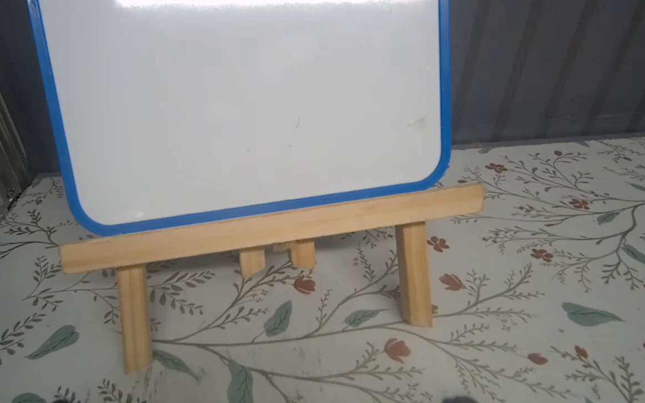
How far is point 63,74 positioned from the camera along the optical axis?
6.49 inches

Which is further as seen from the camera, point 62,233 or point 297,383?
point 62,233

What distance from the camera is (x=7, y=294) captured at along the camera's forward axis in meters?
0.247

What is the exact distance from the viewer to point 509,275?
30.1cm

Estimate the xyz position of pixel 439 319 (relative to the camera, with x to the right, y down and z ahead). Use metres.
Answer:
(0.073, 0.073, 0.263)

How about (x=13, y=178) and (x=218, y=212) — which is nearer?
(x=218, y=212)

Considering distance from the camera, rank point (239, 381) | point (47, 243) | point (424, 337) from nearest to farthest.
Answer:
1. point (239, 381)
2. point (424, 337)
3. point (47, 243)

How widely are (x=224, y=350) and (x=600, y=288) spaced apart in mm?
261

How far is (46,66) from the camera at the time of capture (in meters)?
0.162

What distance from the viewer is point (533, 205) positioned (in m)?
0.374

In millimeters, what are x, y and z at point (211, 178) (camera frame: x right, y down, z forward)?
(-60, -12, 193)

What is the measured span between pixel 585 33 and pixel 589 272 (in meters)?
0.282

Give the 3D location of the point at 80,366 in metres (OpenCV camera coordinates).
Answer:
(-0.151, 0.097, 0.210)

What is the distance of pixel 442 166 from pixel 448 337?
0.102 m

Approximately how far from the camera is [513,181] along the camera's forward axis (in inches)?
15.96

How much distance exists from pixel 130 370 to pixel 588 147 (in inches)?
19.59

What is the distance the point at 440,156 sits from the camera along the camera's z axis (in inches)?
8.92

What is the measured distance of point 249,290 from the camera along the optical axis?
269mm

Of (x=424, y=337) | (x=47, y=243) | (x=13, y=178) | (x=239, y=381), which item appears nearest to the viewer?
(x=239, y=381)

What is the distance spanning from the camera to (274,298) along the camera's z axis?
265 mm

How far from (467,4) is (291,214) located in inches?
13.47

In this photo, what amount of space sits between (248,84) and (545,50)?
40.5 centimetres
